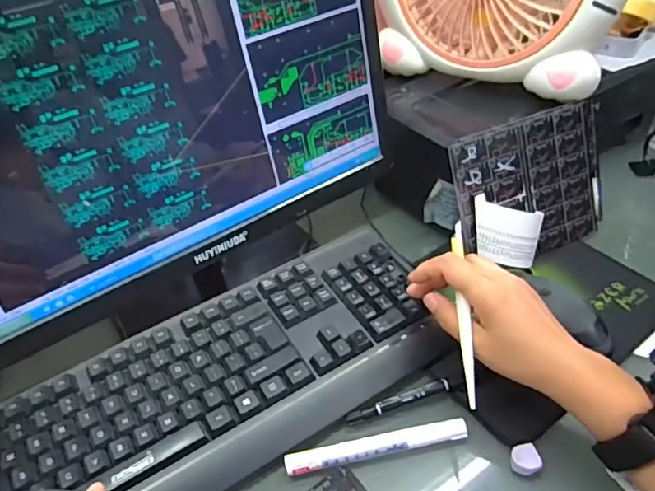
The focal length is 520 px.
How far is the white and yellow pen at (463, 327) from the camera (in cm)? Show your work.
Edges: (455, 229), (474, 411)
Physical span across the line of sight ≈ 14.2 cm
Span in pixels = √((474 - 455)² + (411 - 229)²) = 183 px
Distance = focal length · physical span / span in pixels = 520 · 14.2 / 183 = 40.3 cm
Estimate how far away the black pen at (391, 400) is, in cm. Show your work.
Edges: (345, 420), (449, 383)
Physical span across the line of sight ≈ 9.3 cm
Span in pixels = √((449 - 345)² + (420 - 383)²) = 110 px
Distance = focal length · physical span / span in pixels = 520 · 9.3 / 110 = 44.0 cm
